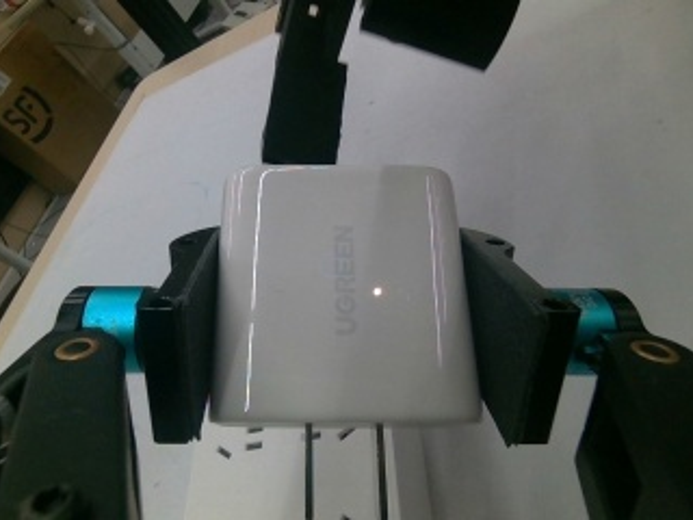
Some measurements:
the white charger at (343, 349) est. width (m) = 0.043
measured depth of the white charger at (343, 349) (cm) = 8.0
